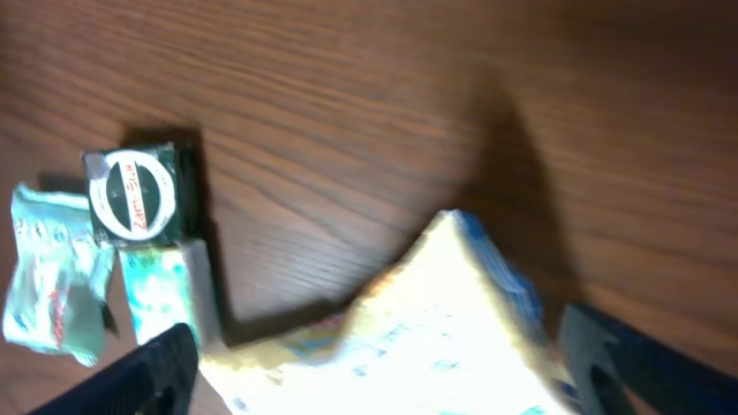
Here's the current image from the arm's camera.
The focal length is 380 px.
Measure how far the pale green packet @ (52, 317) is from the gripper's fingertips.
Distance is 27 cm.
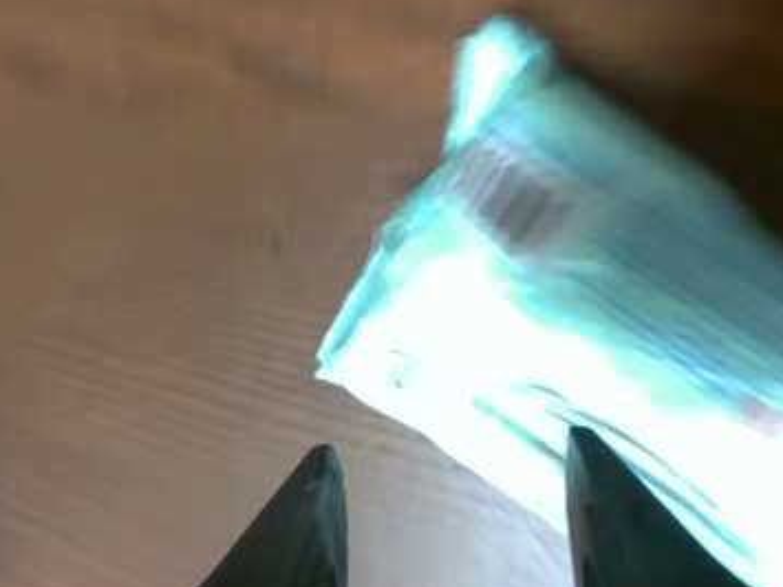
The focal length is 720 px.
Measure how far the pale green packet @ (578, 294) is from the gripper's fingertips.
Distance is 5 cm.
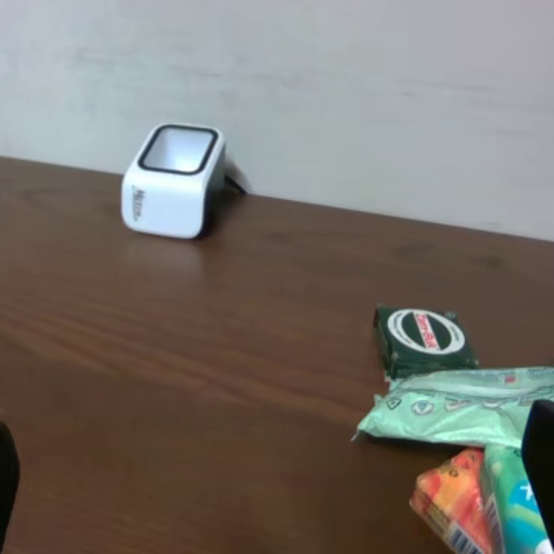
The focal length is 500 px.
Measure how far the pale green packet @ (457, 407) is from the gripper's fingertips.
Distance is 22 cm.
